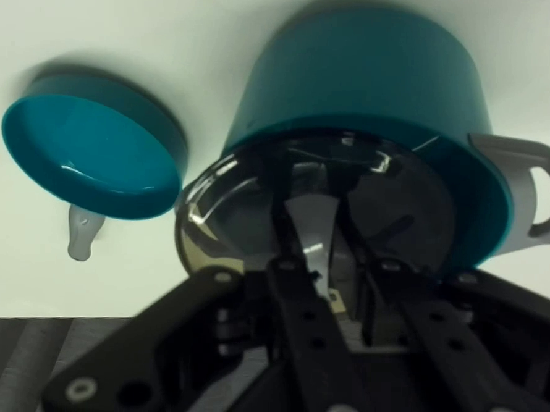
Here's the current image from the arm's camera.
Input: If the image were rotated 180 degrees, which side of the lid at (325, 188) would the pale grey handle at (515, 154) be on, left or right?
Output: left
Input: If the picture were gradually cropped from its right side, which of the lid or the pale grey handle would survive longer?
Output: the lid
